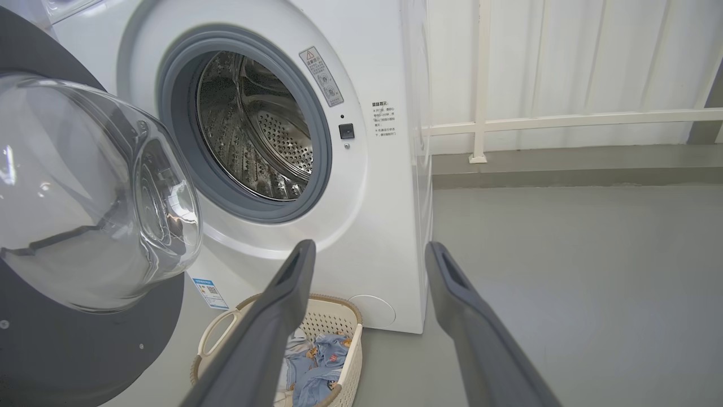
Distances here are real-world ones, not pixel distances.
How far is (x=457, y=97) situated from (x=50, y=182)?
1.148 m

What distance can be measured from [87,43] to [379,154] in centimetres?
50.7

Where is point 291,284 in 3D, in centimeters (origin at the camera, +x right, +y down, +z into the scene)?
(-1.9, 2.2, 7.8)

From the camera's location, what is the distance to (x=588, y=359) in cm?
49.7

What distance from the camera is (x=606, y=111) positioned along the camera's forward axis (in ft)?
3.162

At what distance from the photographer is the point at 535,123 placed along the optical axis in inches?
40.23

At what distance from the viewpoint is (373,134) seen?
1.250 feet

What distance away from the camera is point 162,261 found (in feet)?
1.009

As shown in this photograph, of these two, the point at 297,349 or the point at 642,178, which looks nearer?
the point at 297,349

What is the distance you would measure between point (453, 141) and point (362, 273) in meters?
0.875

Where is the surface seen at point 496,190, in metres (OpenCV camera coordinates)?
(0.549, -0.055, 1.107)

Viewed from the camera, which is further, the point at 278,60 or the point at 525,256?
the point at 525,256

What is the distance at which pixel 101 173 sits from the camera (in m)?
0.259

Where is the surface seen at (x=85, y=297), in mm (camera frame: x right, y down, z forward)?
(-251, 85, 246)

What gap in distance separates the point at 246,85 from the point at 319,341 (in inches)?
25.42

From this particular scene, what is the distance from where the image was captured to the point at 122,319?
28.9 cm

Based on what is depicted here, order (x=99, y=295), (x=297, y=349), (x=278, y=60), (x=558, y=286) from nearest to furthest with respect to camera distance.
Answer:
(x=99, y=295), (x=278, y=60), (x=297, y=349), (x=558, y=286)

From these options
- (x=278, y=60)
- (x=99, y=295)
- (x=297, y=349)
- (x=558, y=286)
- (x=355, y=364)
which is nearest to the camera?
(x=99, y=295)

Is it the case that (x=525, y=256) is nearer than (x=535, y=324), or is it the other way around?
(x=535, y=324)

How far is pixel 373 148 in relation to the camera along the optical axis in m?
0.393

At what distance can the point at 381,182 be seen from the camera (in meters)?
0.416

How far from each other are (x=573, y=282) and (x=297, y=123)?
79.3 centimetres

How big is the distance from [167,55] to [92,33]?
131 mm
